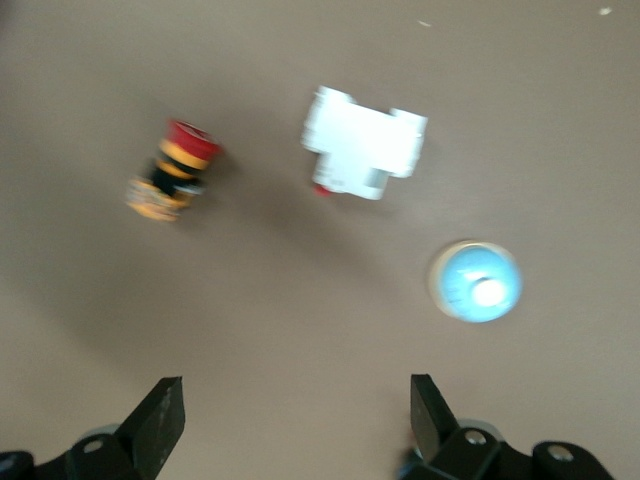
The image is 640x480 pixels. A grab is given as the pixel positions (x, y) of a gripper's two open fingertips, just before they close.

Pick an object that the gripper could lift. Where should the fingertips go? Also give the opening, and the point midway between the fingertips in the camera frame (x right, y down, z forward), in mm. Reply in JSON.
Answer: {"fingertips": [[154, 154], [208, 195]], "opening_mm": 56, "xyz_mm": [-115, -54, 315]}

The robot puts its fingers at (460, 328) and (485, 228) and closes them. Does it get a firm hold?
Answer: Yes

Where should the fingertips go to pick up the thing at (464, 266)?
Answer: [[437, 313], [507, 243]]

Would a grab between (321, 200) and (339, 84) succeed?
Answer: Yes

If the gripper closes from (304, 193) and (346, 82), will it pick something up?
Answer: Yes

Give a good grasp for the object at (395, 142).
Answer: [[303, 134], [413, 169]]

